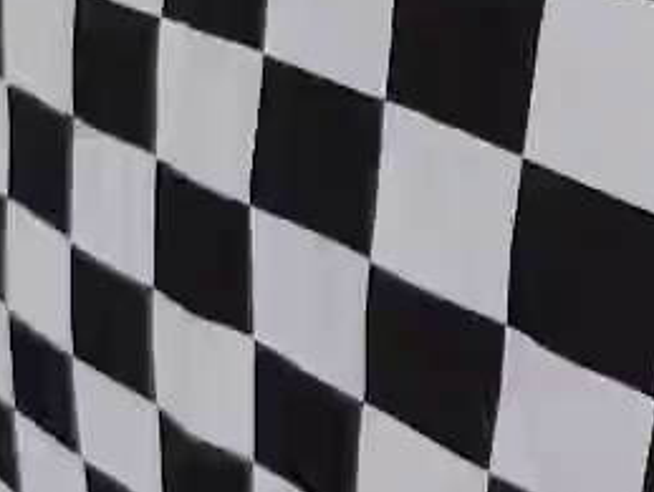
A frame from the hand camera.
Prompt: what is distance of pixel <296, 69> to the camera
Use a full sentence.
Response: Pixel <296, 69> is at a depth of 0.16 m.

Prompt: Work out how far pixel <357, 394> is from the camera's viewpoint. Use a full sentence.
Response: Looking through the camera, pixel <357, 394> is about 0.17 m away.

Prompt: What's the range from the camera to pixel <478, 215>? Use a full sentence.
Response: The range from the camera to pixel <478, 215> is 0.15 m.

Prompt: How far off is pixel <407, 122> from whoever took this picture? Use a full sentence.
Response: Pixel <407, 122> lies at roughly 0.15 m from the camera.

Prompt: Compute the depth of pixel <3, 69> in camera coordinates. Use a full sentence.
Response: Pixel <3, 69> sits 0.21 m from the camera.

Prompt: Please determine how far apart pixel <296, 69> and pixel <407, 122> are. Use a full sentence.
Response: The estimated distance from pixel <407, 122> to pixel <296, 69> is 0.02 m.

